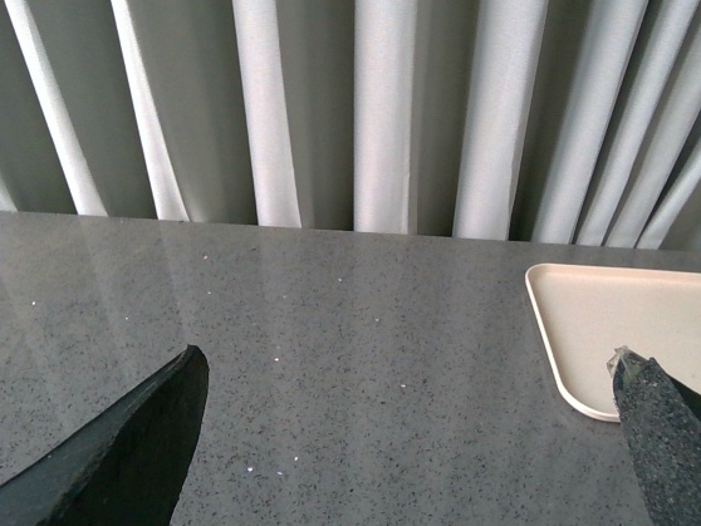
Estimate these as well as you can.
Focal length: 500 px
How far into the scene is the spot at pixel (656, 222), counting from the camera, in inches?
24

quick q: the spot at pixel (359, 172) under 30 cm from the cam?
no

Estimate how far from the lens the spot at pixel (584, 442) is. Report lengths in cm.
37

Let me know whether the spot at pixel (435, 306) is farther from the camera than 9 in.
yes

